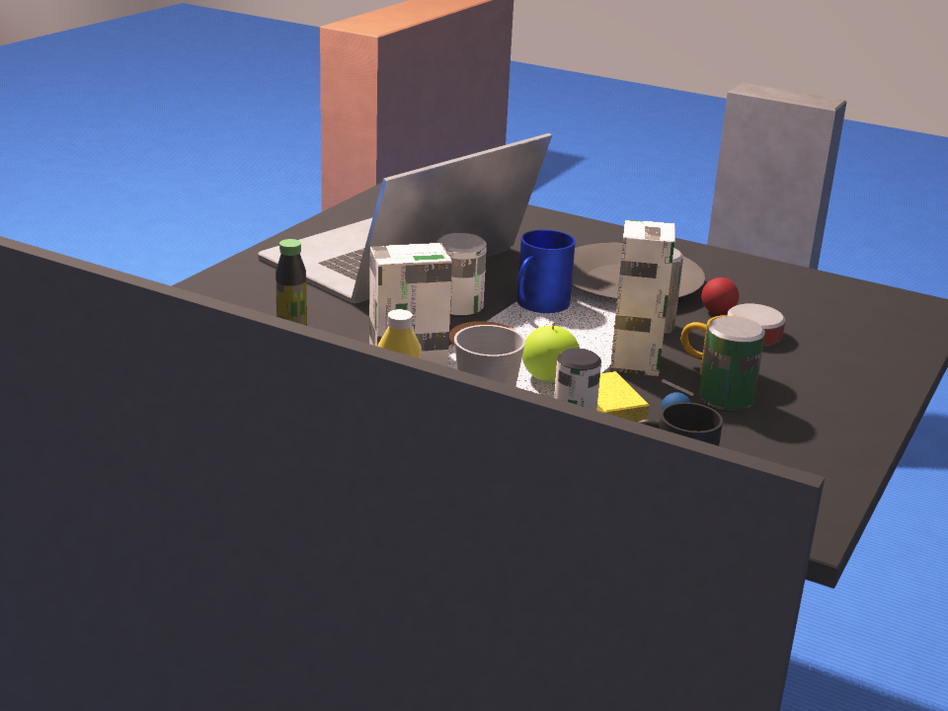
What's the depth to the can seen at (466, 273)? 6.3 feet.
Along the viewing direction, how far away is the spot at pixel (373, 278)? 5.8 feet.
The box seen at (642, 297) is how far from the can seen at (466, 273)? 1.0 feet.
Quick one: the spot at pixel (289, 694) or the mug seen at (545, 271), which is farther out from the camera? The mug seen at (545, 271).
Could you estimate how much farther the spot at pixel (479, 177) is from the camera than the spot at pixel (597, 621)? 2.4 feet.
